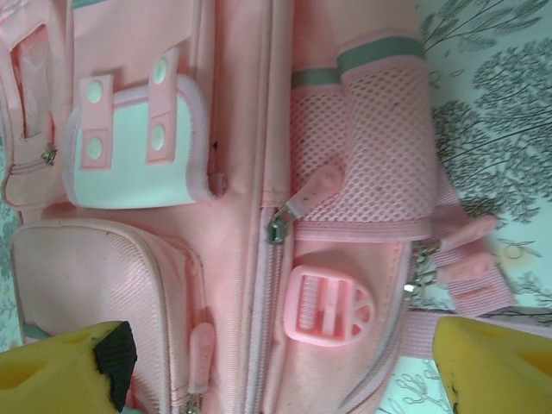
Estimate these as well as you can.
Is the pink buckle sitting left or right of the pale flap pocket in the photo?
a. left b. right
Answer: b
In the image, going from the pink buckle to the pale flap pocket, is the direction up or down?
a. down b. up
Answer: b
